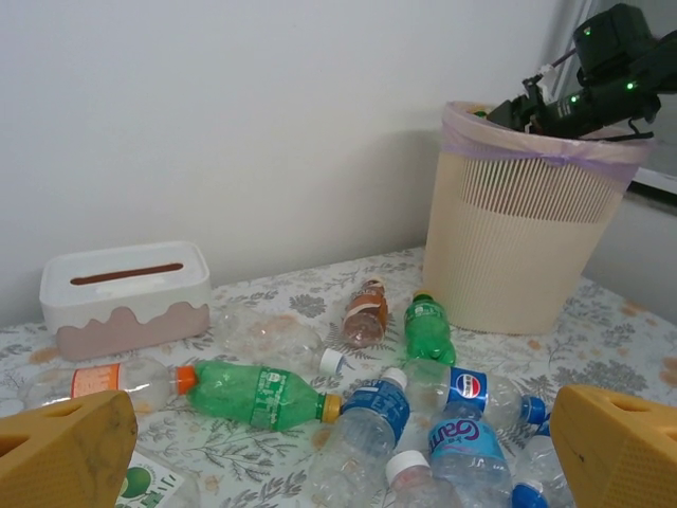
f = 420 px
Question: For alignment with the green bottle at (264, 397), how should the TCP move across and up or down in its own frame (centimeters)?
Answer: left by 7.5, down by 24.0

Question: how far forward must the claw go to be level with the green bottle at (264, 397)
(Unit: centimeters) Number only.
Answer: 24.9

